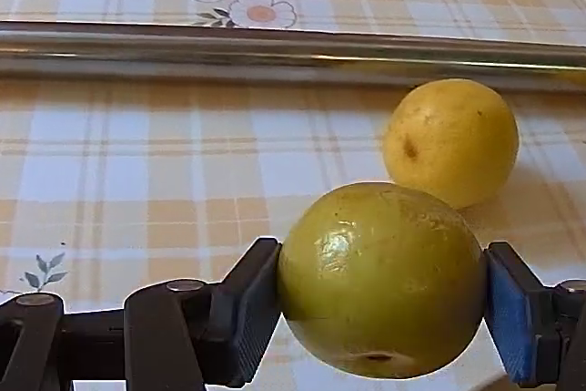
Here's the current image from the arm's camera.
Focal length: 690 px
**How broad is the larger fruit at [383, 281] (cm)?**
About 3.9 cm

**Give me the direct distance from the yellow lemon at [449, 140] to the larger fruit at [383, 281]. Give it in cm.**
About 15.0 cm

